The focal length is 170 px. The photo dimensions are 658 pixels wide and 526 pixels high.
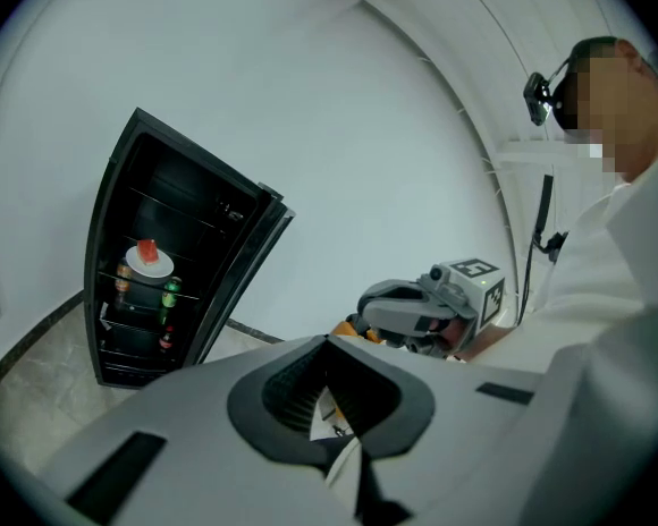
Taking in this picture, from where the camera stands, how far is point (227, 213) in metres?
0.415

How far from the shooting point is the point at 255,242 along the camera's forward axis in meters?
0.413

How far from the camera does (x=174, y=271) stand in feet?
1.741

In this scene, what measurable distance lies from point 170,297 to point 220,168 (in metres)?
0.551

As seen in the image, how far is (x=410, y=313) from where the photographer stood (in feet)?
0.522

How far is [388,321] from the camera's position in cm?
16.3

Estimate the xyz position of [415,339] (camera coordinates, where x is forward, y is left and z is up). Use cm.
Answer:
(17.9, -10.0, -9.0)

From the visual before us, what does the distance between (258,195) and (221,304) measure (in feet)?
1.059

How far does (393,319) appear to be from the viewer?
162 millimetres

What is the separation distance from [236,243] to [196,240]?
0.316 m

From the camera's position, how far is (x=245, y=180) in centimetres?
35.1

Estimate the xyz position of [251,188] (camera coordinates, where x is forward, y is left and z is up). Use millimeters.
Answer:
(368, 187, 178)

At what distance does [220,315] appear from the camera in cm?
45.2

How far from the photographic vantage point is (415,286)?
0.221 meters

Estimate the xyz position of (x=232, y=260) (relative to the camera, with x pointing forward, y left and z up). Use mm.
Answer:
(412, 253, 6)
